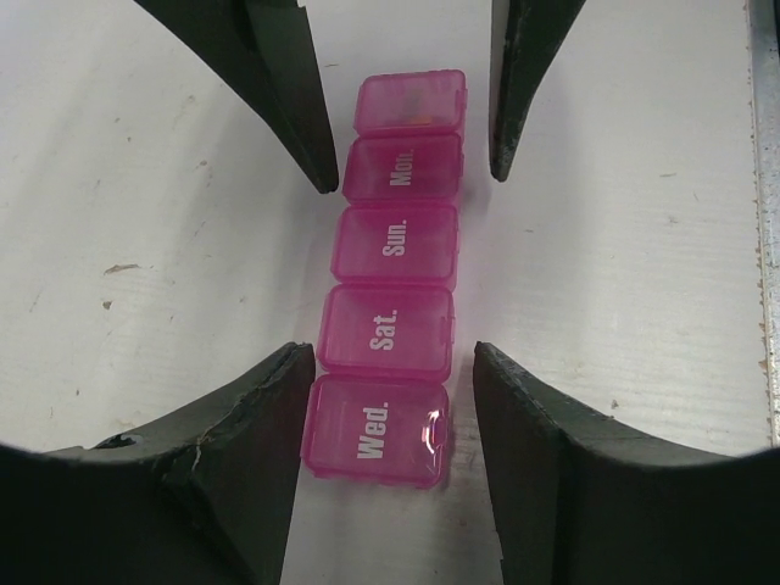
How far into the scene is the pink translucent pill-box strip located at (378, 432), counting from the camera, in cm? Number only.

12.9

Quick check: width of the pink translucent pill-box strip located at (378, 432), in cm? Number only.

2.7

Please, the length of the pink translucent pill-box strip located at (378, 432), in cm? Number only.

3.9

